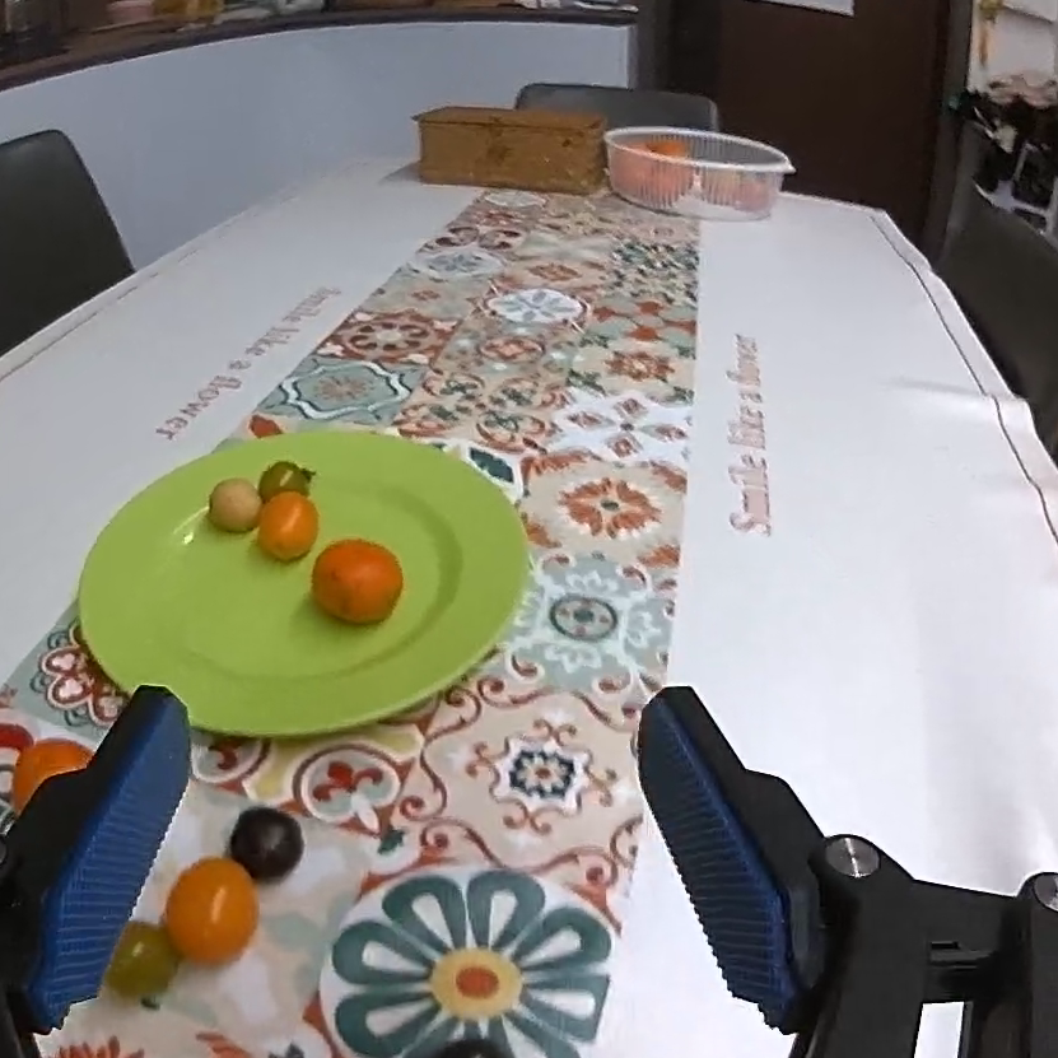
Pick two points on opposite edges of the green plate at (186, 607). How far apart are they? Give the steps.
Actual size ≈ 21.1 cm
Edges: (82, 625), (526, 542)
Apparent size = √((526 - 82)² + (625 - 542)²) = 452 px
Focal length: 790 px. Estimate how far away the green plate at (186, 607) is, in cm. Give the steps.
Distance from the camera = focal length · actual size / apparent size = 790 · 21.1 / 452 = 36.9 cm
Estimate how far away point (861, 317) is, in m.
0.64
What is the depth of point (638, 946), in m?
0.22
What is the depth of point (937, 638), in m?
0.32
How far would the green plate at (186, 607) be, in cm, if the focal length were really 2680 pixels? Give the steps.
Distance from the camera = focal length · actual size / apparent size = 2680 · 21.1 / 452 = 125.1 cm
